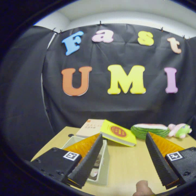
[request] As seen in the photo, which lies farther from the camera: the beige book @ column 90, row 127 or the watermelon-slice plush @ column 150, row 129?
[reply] beige book
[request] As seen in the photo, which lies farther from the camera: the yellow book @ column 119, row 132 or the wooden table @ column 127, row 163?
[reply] yellow book
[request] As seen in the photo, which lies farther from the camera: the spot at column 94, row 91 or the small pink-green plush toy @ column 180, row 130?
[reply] spot at column 94, row 91
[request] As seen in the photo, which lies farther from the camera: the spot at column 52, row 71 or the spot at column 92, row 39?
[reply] spot at column 52, row 71
